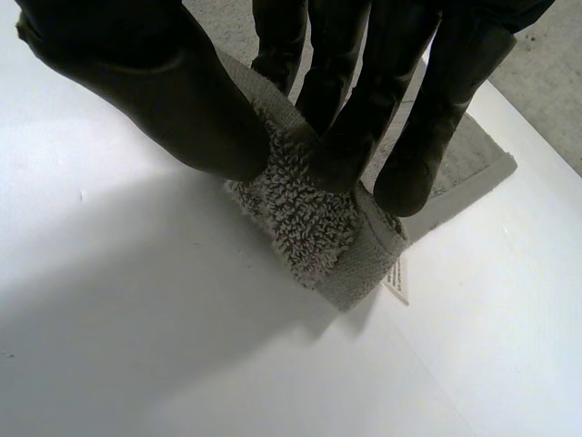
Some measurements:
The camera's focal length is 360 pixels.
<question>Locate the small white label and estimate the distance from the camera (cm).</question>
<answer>[397, 279], 20.1 centimeters</answer>
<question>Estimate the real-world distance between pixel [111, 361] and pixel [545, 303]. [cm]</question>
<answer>29.3 centimeters</answer>
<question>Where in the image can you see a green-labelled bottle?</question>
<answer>This image doesn't seem to have a green-labelled bottle in it.</answer>
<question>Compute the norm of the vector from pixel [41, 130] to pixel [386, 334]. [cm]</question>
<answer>17.8 centimeters</answer>
